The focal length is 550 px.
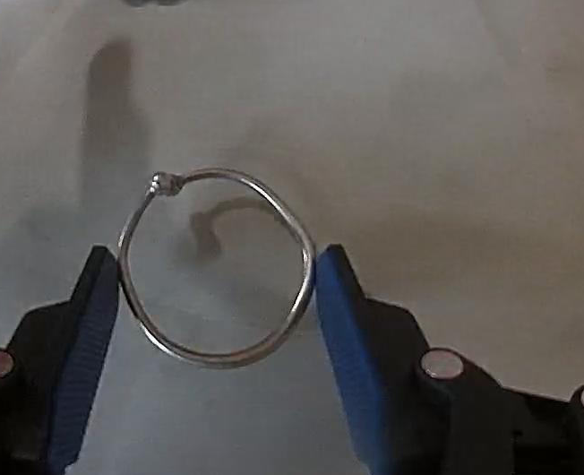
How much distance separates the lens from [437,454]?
7.3 cm

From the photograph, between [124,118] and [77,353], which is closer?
[77,353]

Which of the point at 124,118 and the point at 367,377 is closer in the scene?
the point at 367,377

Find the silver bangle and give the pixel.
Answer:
(218, 267)

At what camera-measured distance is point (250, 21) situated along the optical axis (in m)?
0.157

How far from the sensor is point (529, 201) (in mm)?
139

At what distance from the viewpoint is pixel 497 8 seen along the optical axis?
152 mm

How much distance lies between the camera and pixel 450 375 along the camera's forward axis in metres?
0.083

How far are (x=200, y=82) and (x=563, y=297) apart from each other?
0.390 feet

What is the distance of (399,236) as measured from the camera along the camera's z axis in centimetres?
14.0

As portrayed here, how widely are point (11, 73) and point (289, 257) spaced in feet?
0.365

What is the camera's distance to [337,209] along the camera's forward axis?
0.468 ft

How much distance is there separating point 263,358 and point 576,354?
0.081 meters

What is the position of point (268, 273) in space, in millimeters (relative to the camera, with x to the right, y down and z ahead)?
(-6, 9, 141)

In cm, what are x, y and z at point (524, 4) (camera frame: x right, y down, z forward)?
(7.6, -6.9, 15.2)

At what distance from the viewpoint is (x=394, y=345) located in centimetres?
9.3

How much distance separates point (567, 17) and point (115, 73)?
0.478 ft
